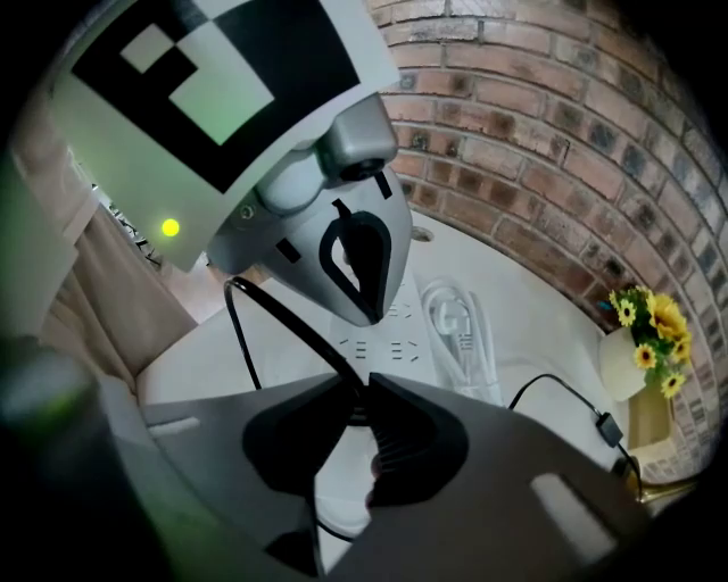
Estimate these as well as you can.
more distant of the power strip seen at 391,340 / the spot at 497,301:
the spot at 497,301
farther from camera (the spot at 476,146 vs the spot at 362,139):
the spot at 476,146
depth at the spot at 452,358:
6 inches
distance camera to the spot at 387,349:
5 inches
the power strip seen at 391,340 → the spot at 320,263 length:
3 inches
